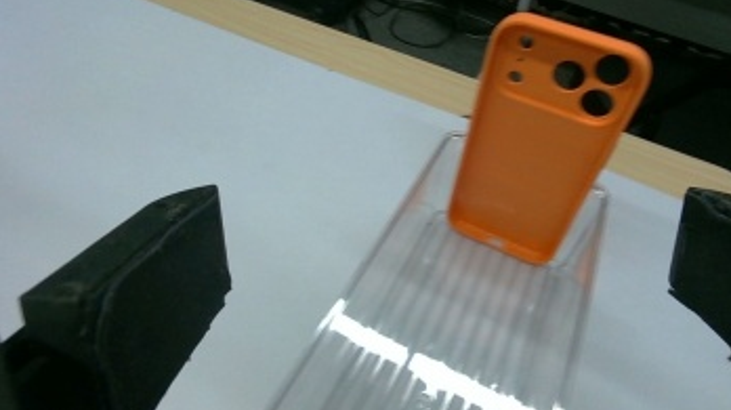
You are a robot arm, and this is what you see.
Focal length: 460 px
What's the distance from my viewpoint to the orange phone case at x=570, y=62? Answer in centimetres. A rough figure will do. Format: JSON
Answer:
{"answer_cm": 23}
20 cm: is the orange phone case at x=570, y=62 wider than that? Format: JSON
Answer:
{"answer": false}
